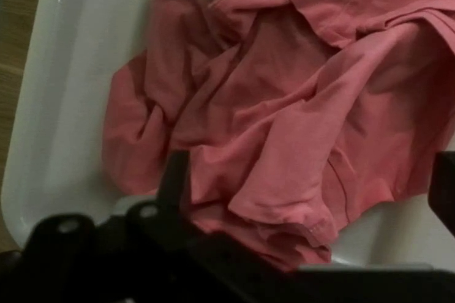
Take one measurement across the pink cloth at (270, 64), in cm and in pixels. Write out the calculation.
Actual size ≈ 21.1 cm
Opposite edges: (151, 7), (444, 147)
Apparent size = √((444 - 151)² + (147 - 7)²) = 325 px
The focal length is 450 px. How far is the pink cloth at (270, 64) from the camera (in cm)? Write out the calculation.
Depth = focal length × actual size / apparent size = 450 × 21.1 / 325 = 29.2 cm
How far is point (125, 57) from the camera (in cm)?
31.3
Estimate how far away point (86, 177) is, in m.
0.315
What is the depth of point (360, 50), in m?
0.246
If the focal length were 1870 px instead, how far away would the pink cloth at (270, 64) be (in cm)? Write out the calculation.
Depth = focal length × actual size / apparent size = 1870 × 21.1 / 325 = 121.4 cm
